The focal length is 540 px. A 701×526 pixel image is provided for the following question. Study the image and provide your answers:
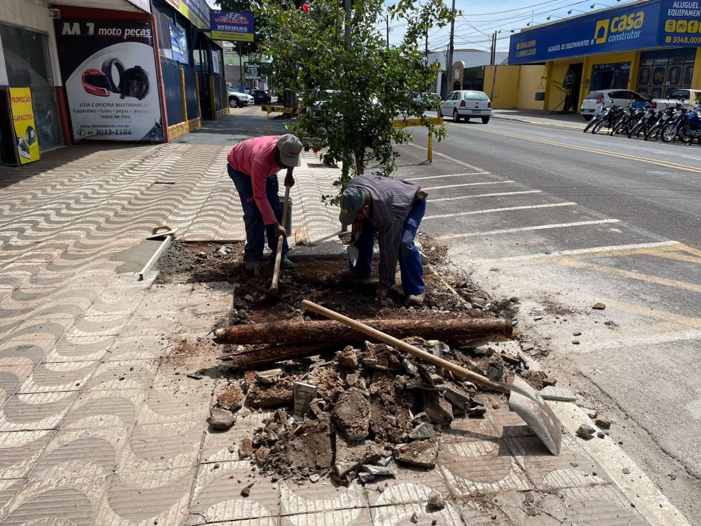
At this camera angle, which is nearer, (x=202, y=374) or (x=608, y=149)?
(x=202, y=374)

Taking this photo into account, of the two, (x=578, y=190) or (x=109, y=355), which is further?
(x=578, y=190)

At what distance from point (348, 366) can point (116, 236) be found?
4732 millimetres

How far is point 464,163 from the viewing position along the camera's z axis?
1349cm

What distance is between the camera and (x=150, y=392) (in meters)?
3.53

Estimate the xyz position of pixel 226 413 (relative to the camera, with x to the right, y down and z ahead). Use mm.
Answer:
(-744, 905, 3262)

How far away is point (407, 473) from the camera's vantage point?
2.85 metres

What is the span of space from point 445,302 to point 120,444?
2975 mm

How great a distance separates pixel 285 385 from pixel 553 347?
7.15ft

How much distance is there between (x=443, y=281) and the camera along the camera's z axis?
217 inches

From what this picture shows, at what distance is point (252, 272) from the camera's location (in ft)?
18.9

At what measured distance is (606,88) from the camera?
113ft

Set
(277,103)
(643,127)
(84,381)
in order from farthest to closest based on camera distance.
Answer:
(277,103)
(643,127)
(84,381)

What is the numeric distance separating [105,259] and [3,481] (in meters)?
3.66

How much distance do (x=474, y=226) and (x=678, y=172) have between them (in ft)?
21.8

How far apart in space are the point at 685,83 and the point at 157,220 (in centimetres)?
2935

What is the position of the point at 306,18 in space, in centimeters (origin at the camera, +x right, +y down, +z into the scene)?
(-54, -300, 665)

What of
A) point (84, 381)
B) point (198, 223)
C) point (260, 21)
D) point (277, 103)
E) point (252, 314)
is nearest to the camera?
point (84, 381)

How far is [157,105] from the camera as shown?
1591cm

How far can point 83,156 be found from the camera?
1396 centimetres

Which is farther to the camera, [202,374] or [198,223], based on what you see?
[198,223]

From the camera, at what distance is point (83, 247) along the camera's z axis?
6.61 meters

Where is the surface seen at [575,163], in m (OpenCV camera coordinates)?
(5.37, -2.38, 12.92)
